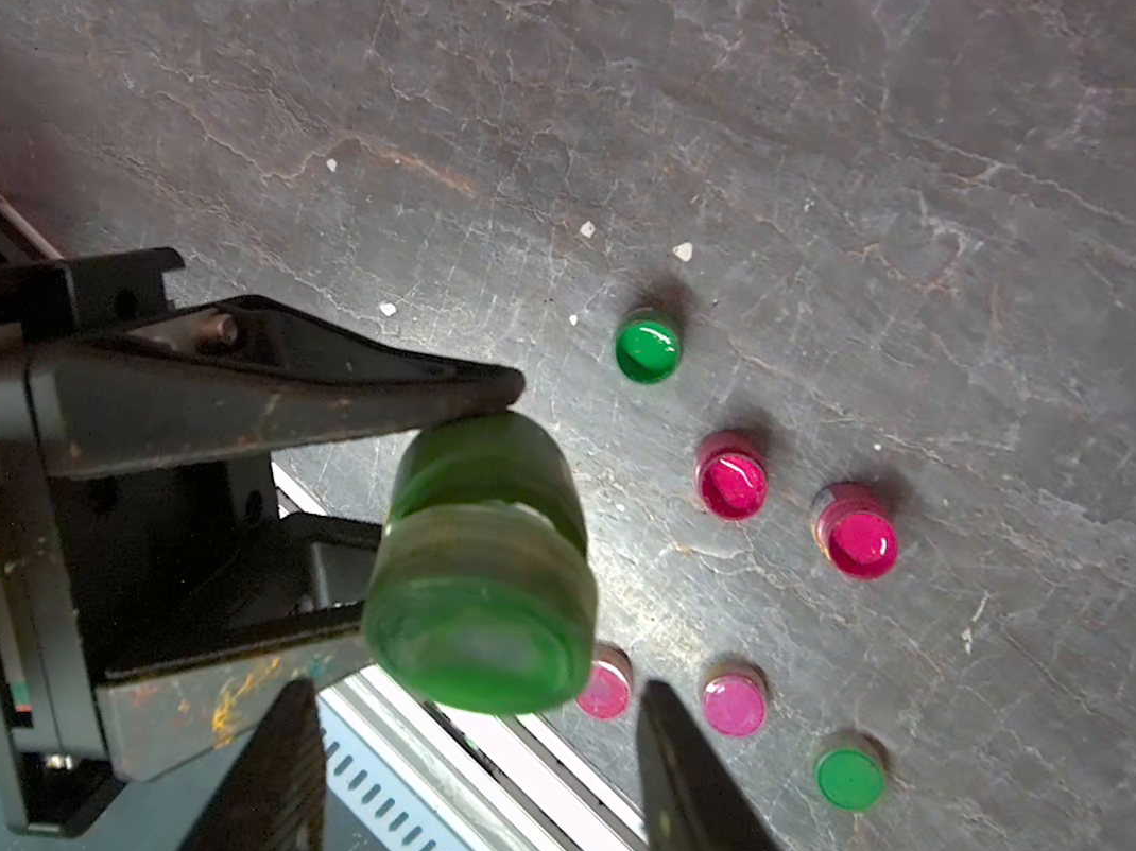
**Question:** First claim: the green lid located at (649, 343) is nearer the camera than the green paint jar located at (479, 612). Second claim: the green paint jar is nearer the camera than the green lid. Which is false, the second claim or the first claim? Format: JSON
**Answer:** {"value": "the first claim"}

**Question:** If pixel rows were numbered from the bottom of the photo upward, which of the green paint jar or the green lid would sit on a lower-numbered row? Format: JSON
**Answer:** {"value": "the green paint jar"}

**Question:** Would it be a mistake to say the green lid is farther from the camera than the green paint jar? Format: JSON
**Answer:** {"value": "no"}

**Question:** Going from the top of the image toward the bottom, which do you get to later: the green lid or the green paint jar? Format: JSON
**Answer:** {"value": "the green paint jar"}

